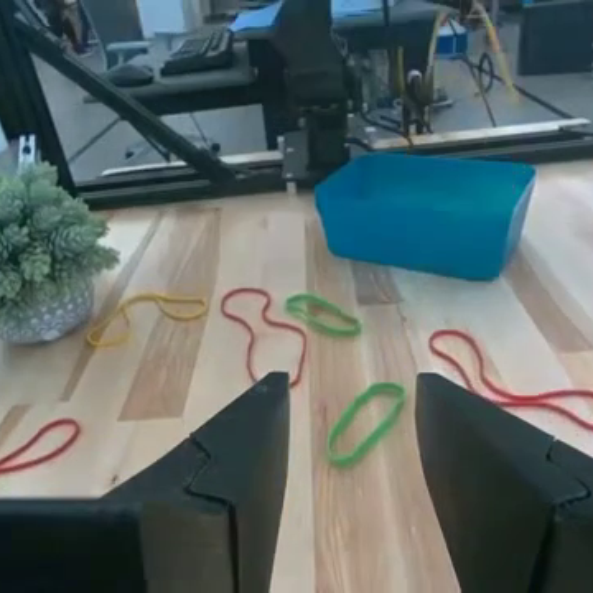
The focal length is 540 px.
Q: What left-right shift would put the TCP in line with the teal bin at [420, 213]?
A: right 87mm
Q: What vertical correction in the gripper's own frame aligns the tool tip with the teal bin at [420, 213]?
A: down 35mm
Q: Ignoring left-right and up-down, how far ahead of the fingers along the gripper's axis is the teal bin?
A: 355mm
